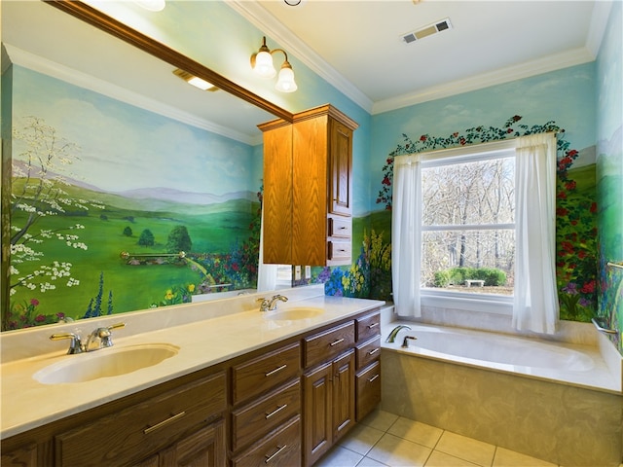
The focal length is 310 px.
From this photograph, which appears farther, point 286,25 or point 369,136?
point 369,136

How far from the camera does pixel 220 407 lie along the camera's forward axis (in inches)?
46.8

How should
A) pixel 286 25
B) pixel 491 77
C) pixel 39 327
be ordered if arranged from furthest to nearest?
pixel 491 77 > pixel 286 25 > pixel 39 327

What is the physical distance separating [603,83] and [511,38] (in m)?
0.71

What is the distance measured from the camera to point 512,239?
2787 mm

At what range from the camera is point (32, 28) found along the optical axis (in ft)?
3.79

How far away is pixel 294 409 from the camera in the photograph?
5.08 ft

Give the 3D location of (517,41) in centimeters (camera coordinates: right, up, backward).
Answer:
(158, 147, -238)

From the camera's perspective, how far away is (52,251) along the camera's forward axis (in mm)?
1169

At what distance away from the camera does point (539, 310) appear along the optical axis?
2500 mm

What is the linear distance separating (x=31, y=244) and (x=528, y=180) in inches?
126

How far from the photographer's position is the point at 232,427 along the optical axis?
4.04 feet

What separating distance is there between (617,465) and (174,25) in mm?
3416

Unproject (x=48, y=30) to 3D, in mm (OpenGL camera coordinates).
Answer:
(-1012, 780, -1190)

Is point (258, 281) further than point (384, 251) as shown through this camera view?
No

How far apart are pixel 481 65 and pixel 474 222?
1383mm

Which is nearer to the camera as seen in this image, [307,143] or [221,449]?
[221,449]

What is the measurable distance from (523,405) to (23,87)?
3.02 m

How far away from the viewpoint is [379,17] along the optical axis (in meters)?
2.12

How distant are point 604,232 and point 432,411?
69.9 inches

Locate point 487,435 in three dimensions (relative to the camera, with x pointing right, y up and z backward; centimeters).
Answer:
(118, -135, -208)

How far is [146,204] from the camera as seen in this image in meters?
1.46

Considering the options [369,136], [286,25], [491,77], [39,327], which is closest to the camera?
[39,327]
